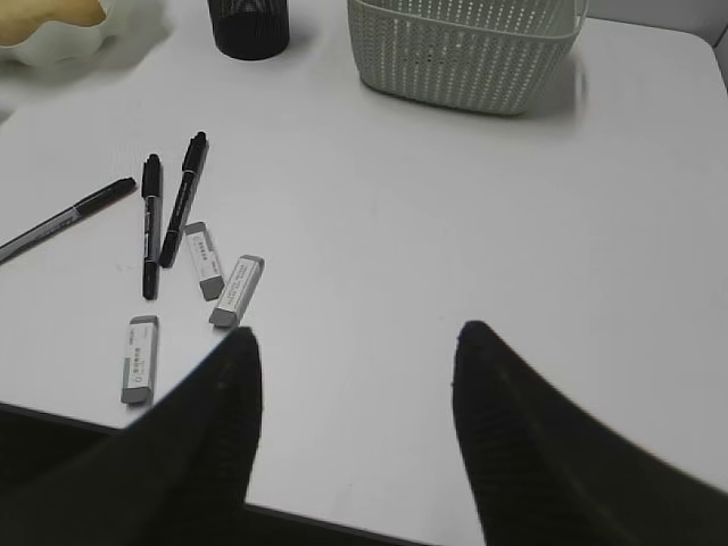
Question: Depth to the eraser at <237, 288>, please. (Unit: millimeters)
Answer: Roughly 367 millimeters.

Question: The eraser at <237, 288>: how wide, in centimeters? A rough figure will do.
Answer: About 2 centimeters.

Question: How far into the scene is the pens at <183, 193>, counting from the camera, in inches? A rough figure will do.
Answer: The pens at <183, 193> sits about 16 inches away.

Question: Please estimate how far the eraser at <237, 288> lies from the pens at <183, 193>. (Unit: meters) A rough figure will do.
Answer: ~0.10 meters

